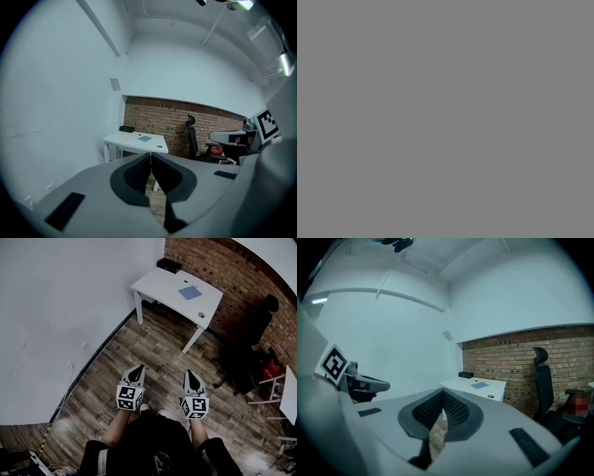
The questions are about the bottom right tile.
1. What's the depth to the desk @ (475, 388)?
It's 740 millimetres away.
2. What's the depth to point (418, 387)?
It's 973 millimetres away.
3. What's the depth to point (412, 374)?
It's 939 millimetres away.
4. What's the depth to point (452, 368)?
It's 1323 millimetres away.
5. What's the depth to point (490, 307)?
It's 807 millimetres away.
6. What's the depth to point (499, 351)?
It's 887 millimetres away.
